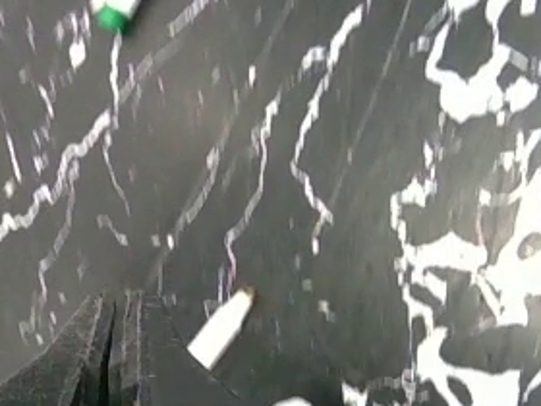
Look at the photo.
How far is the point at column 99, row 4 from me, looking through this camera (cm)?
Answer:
26.9 centimetres
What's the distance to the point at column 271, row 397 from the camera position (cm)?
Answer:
22.5 centimetres
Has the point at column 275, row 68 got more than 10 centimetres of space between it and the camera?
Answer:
Yep
